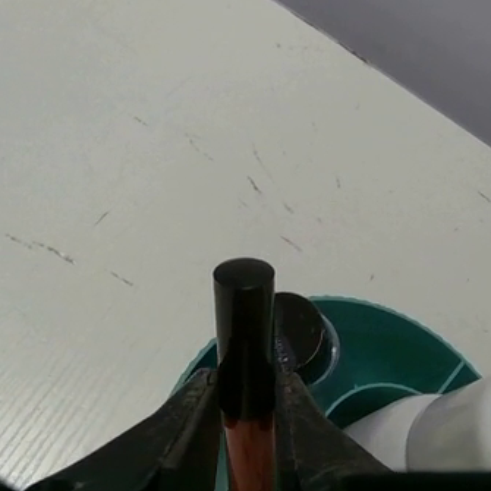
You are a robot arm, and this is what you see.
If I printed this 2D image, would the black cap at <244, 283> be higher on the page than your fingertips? yes
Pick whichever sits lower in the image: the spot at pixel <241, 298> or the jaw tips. the jaw tips
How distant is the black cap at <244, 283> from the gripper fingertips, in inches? 1.4 in
